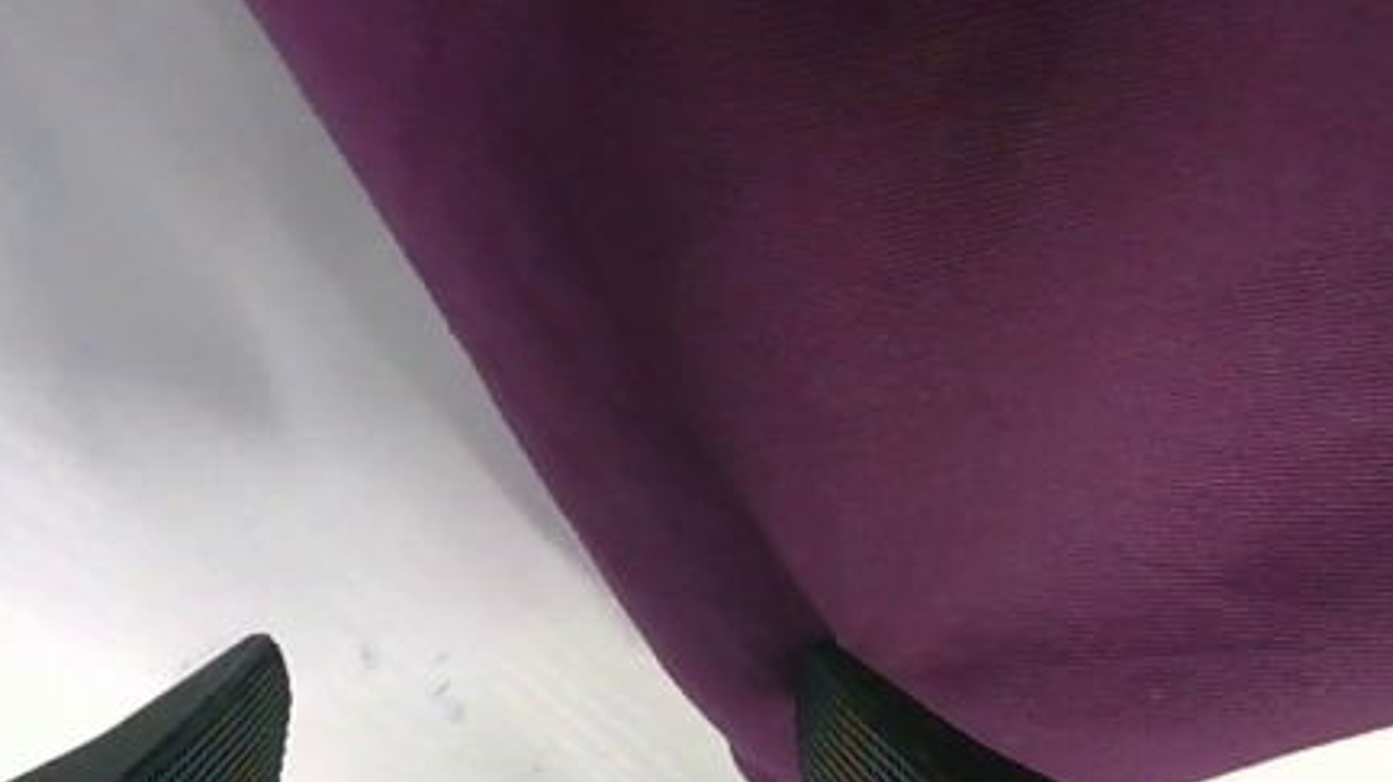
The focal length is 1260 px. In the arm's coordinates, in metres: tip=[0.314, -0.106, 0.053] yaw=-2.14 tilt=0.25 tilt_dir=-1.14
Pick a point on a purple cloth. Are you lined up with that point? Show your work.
Purple cloth: pixel (960, 165)
Spot straight below the gripper: (502, 459)
Offset right in the image ≈ 0.041 m
Offset up in the image ≈ 0.061 m
Image right, in the arm's axes = (cos(yaw), sin(yaw)) = (cos(-2.14), sin(-2.14)) = (-0.539, -0.842)
Image up, in the arm's axes = (-sin(yaw), cos(yaw)) = (0.842, -0.539)
Move = offset right · image right + offset up · image up = 0.041 · (-0.539, -0.842) + 0.061 · (0.842, -0.539) = (0.029, -0.067) m
Target = tip + move = (0.314, -0.106) + (0.029, -0.067) = (0.343, -0.173) m
Length of the move = √(0.029² + (-0.067)²) = 0.073 m
Lined up (within 0.02 m)? 0.073 ≥ 0.02, so no
